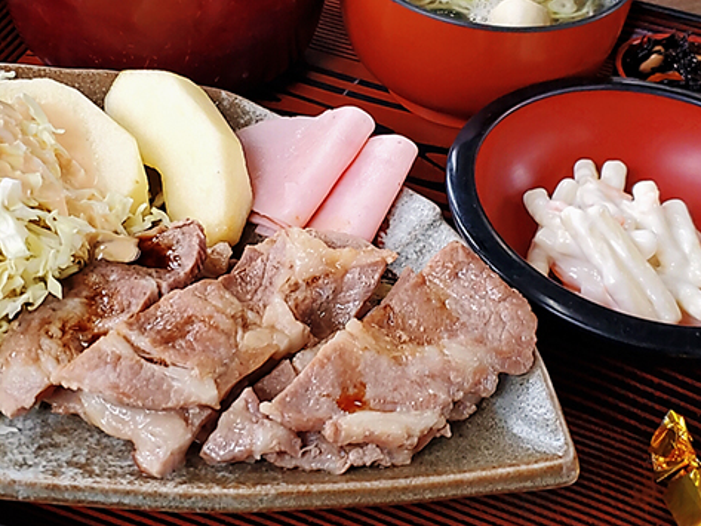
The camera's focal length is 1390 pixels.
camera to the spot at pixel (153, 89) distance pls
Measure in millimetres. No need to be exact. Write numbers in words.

four hundred ninety-eight millimetres

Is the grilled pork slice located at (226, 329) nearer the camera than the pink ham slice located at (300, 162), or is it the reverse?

the grilled pork slice

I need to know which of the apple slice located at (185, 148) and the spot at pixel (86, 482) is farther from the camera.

the apple slice located at (185, 148)

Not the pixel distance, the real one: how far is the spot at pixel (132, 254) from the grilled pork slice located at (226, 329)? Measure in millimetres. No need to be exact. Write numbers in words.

fifty millimetres

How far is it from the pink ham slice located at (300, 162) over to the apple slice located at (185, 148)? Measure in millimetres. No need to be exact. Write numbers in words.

forty-one millimetres

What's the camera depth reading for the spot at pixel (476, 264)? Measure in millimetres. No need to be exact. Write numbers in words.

four hundred forty-three millimetres

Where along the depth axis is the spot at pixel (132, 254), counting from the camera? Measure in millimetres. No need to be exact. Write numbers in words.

four hundred fifty-eight millimetres

